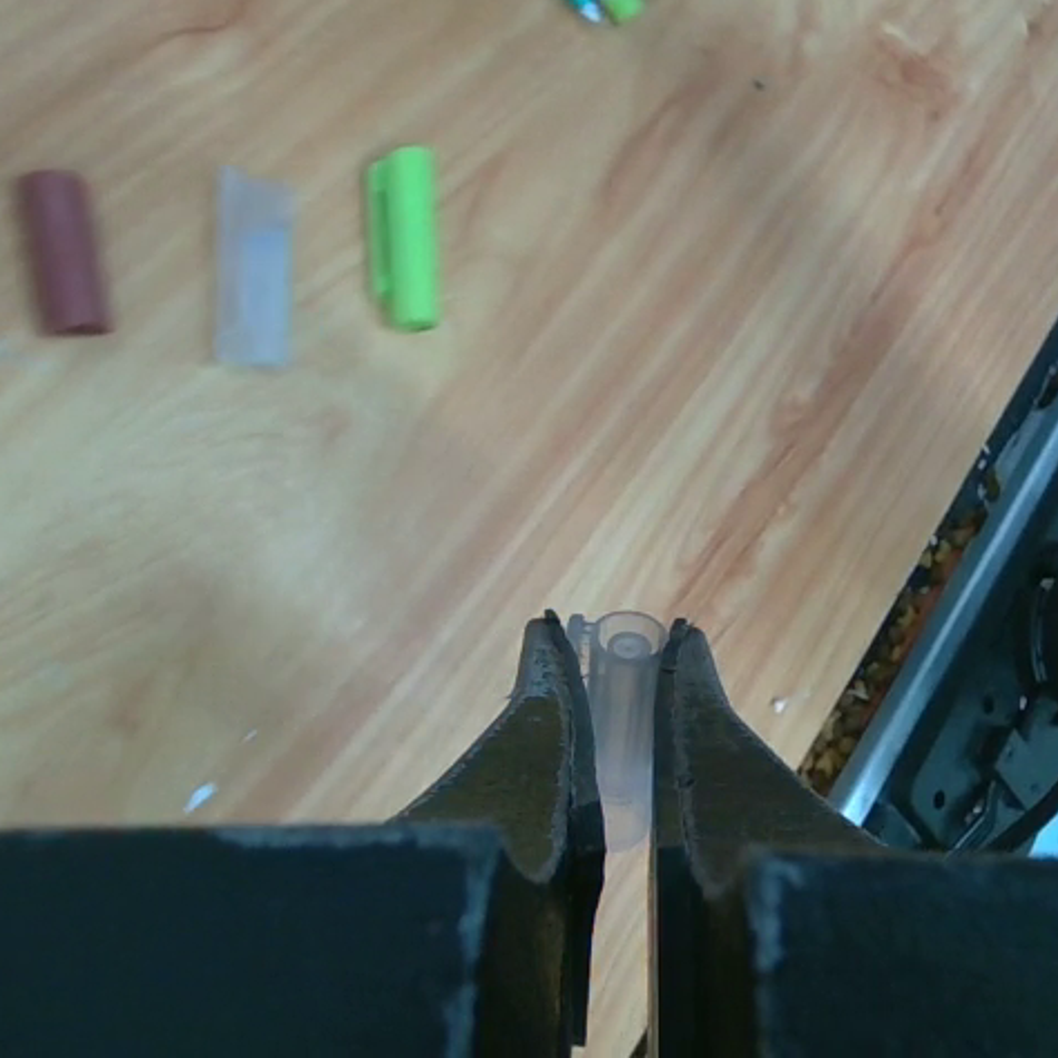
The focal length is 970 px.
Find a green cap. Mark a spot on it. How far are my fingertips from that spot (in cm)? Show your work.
Where the fingertips would meet: pixel (630, 644), depth ≈ 14.9 cm
Green cap: pixel (402, 177), depth ≈ 22.2 cm
Ahead = object depth − fingertip depth = 22.2 − 14.9 = 7.3 cm
Right of the fingertips ≈ -5.3 cm
Down from the fingertips ≈ -9.9 cm
Straight-line distance = √(ahead² + right² + down²) = √(7.3² + (-5.3)² + (-9.9)²) = 13.4 cm
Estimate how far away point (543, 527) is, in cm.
25.1
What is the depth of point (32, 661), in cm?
18.6
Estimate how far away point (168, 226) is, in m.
0.203
